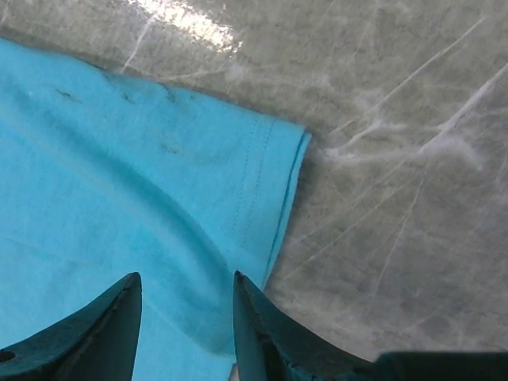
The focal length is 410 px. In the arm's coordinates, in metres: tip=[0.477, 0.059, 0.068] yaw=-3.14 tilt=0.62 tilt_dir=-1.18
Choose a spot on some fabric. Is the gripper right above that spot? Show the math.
Fabric: pixel (29, 177)
Where the gripper would land: (215, 242)
Gap right in the picture ≈ -0.100 m
Gap up in the picture ≈ 0.027 m
Picture right, in the arm's axes = (cos(yaw), sin(yaw)) = (cos(-3.14), sin(-3.14)) = (-1.000, -0.002)
Picture up, in the arm's axes = (-sin(yaw), cos(yaw)) = (0.002, -1.000)
Move = gap right · picture right + gap up · picture up = -0.100 · (-1.000, -0.002) + 0.027 · (0.002, -1.000) = (0.100, -0.027) m
Goal = tip + move = (0.477, 0.059) + (0.100, -0.027) = (0.577, 0.032) m
Distance to move = √(0.100² + (-0.027)²) = 0.104 m
Lined up (within 0.02 m)? 0.104 ≥ 0.02, so no
